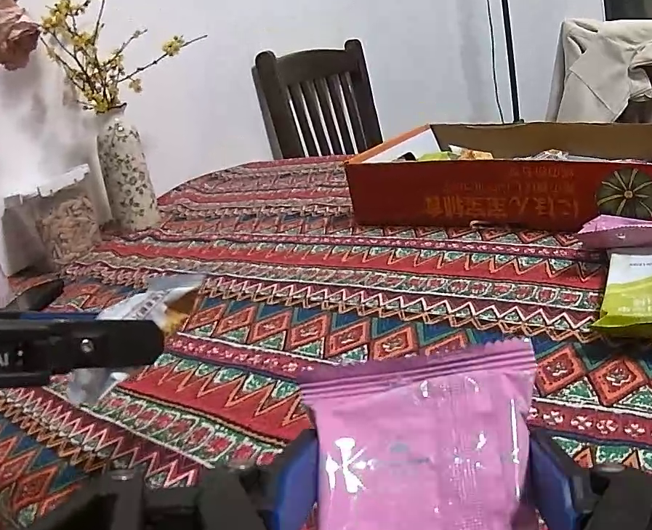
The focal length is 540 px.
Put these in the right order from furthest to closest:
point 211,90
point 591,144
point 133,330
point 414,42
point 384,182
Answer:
point 414,42 → point 211,90 → point 591,144 → point 384,182 → point 133,330

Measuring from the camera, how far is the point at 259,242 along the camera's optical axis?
60.3 cm

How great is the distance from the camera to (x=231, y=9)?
3.507ft

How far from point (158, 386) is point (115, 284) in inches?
10.29

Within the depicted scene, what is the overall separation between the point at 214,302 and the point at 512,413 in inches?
14.75

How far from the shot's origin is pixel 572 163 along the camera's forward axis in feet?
1.410

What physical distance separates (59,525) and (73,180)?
2.393 feet

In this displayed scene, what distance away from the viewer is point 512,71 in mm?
1736

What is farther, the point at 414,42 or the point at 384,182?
the point at 414,42

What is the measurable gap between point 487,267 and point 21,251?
0.683 metres

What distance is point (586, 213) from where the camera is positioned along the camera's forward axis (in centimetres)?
44.2

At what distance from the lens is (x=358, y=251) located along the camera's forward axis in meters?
0.512

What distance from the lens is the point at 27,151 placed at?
74.4 centimetres

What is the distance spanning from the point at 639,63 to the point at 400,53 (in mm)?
767

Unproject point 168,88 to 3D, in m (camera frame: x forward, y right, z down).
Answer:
(0.970, -0.310, -0.337)

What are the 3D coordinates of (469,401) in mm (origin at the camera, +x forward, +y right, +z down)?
(134, 37, 36)

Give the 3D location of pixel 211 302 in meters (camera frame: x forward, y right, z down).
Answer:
(0.474, -0.102, 0.032)

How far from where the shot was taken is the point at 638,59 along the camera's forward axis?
112.9 centimetres

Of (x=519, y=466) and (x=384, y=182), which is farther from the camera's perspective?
(x=384, y=182)

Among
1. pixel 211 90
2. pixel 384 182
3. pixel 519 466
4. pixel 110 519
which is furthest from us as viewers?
pixel 211 90

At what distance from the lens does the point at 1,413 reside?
37.3 centimetres

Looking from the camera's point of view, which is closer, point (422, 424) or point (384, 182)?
point (422, 424)

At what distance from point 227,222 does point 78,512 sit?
2.125 ft
